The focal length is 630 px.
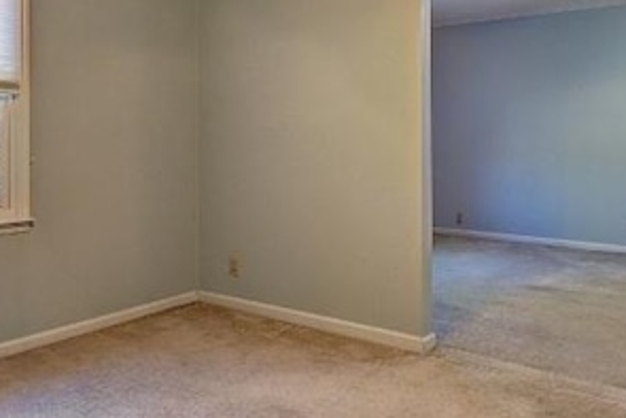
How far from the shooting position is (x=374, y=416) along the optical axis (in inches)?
115

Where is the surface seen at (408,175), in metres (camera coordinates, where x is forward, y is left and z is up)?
(3.67, -0.54, 0.21)

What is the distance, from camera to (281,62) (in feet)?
13.5

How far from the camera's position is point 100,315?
4026 millimetres

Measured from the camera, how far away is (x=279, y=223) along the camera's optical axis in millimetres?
4251

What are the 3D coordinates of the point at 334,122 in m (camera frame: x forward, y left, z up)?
(3.93, -0.12, 0.56)

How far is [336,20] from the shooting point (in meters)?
3.83

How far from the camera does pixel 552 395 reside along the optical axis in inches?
126

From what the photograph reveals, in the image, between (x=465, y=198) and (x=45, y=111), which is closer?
(x=45, y=111)

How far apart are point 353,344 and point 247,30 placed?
2158 millimetres

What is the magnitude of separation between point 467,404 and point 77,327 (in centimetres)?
228

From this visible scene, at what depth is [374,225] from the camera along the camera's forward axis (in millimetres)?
3835

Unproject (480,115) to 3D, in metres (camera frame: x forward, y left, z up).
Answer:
(7.54, -1.96, 1.13)

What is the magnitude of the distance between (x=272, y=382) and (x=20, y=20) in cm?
239

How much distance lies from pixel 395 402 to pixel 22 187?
2292 mm

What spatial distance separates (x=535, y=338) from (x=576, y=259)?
2.65 metres

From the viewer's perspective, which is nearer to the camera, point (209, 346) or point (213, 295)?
point (209, 346)

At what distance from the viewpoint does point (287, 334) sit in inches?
158

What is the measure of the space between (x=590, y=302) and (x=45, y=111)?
4014mm

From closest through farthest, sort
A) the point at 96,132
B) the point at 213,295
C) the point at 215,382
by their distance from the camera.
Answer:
the point at 215,382
the point at 96,132
the point at 213,295

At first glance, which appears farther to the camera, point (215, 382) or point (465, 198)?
point (465, 198)

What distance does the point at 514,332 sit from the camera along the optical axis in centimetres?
414

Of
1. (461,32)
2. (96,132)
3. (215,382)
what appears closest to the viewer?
(215,382)
